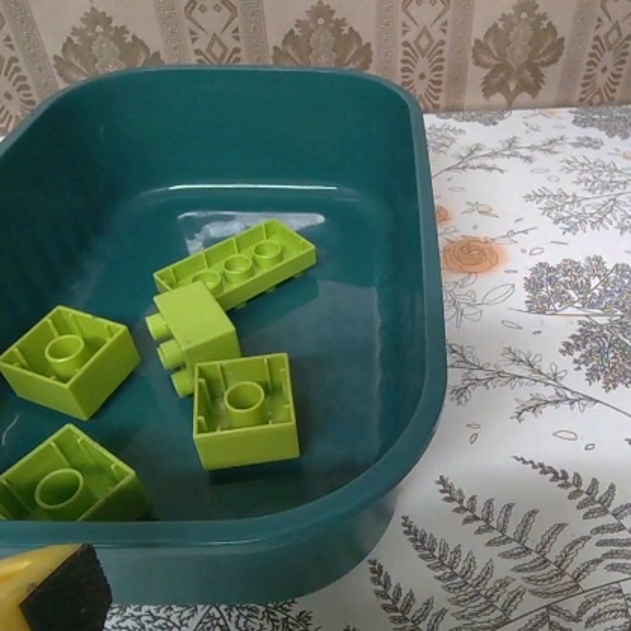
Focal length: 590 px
Moving straight along its axis, the tool tip reaches the level of the green brick at (243, 414) after 9 centimeters.
Aligning the TCP with the green brick at (243, 414) requires a shift to the left.
